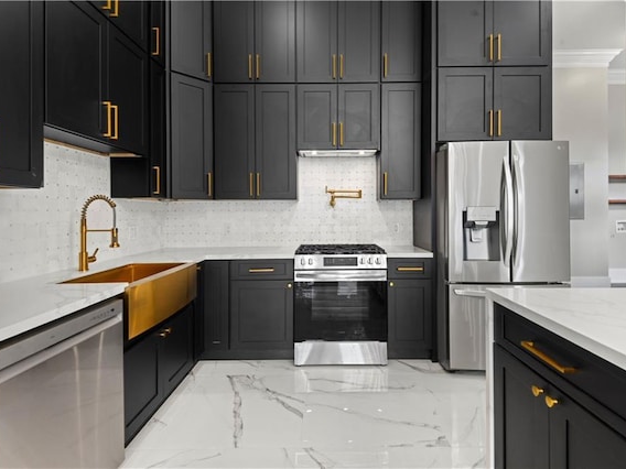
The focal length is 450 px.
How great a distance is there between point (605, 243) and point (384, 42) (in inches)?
161

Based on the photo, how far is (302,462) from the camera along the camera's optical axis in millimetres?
2212

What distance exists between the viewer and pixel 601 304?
4.66 feet

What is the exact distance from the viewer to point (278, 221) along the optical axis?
174 inches

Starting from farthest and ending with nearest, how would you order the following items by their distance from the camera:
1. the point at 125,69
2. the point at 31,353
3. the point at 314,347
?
the point at 314,347, the point at 125,69, the point at 31,353

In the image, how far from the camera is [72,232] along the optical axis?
288cm

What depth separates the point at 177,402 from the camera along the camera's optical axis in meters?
2.94

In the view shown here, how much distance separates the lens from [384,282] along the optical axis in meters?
3.66

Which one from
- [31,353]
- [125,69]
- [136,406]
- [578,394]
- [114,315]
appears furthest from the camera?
[125,69]

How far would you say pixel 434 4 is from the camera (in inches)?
142

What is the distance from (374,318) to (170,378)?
1595 mm

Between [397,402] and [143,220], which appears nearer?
[397,402]

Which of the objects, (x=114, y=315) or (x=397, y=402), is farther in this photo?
(x=397, y=402)

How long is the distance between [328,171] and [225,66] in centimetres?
132

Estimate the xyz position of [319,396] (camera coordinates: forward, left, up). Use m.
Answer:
(3.01, -0.04, -1.08)

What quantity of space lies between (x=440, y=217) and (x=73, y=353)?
2.68 meters

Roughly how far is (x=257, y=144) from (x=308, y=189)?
688mm

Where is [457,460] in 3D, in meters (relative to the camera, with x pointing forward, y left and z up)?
(2.20, -0.71, -1.11)

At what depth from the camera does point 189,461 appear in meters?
2.24

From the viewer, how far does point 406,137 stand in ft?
13.0

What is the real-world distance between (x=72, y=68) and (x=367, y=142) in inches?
93.8

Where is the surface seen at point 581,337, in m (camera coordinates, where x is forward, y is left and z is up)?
(1.07, -0.65, -0.25)

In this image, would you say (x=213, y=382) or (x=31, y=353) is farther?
(x=213, y=382)
